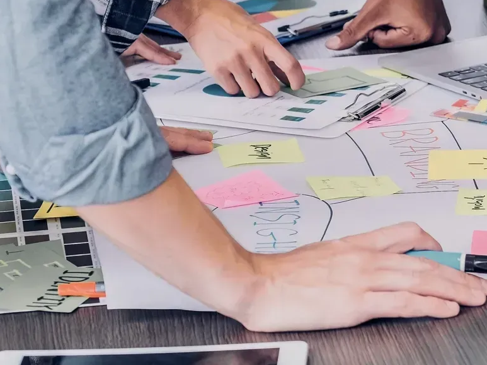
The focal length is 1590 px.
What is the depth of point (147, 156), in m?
1.096
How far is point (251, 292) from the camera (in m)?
1.188
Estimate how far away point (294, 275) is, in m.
1.213
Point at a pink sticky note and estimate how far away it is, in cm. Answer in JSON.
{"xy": [243, 191], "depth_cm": 146.2}
